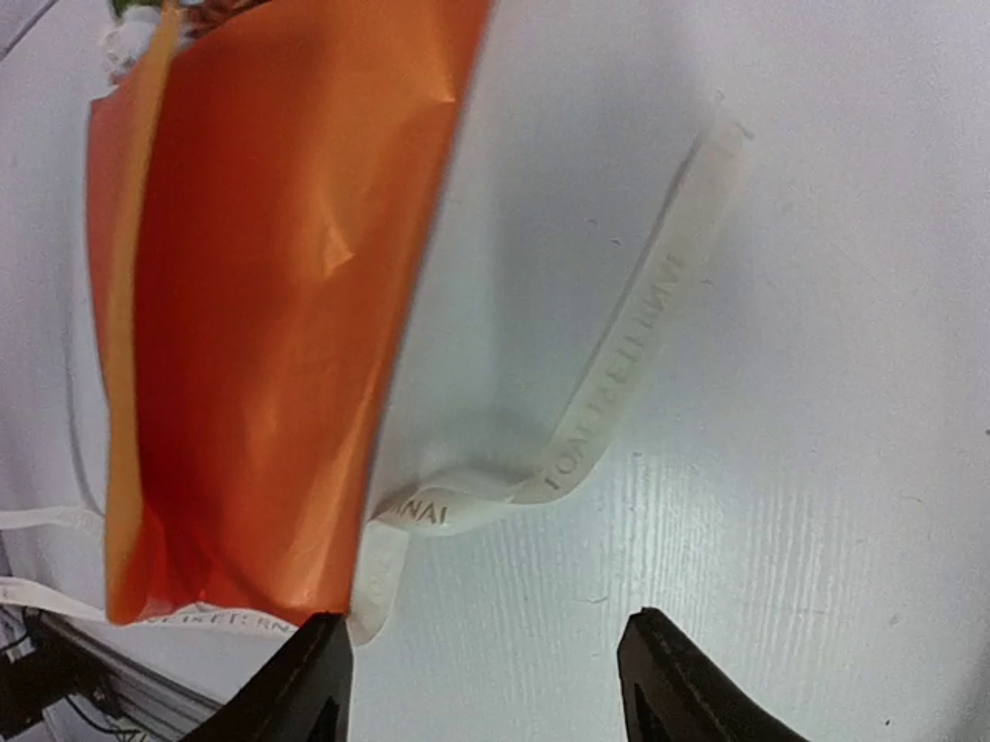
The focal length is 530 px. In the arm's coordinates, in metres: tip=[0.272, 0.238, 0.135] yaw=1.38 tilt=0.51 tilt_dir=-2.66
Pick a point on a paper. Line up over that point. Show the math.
Paper: pixel (265, 309)
Where the gripper would land: (594, 465)
Offset right in the image ≈ -0.141 m
Offset up in the image ≈ 0.070 m
Image right, in the arm's axes = (cos(yaw), sin(yaw)) = (cos(1.38), sin(1.38)) = (0.190, 0.982)
Image up, in the arm's axes = (-sin(yaw), cos(yaw)) = (-0.982, 0.190)
Move = offset right × image right + offset up × image up = -0.141 × (0.190, 0.982) + 0.070 × (-0.982, 0.190) = (-0.096, -0.125) m
Goal = tip + move = (0.272, 0.238) + (-0.096, -0.125) = (0.176, 0.113) m
Distance to move = √((-0.096)² + (-0.125)²) = 0.158 m
Lined up before the move (within 0.02 m)? 0.158 ≥ 0.02, so no
